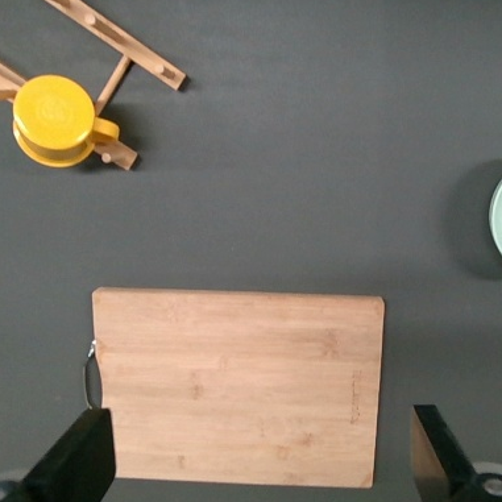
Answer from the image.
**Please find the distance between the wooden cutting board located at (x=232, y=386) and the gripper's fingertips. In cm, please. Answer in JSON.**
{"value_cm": 44.7}

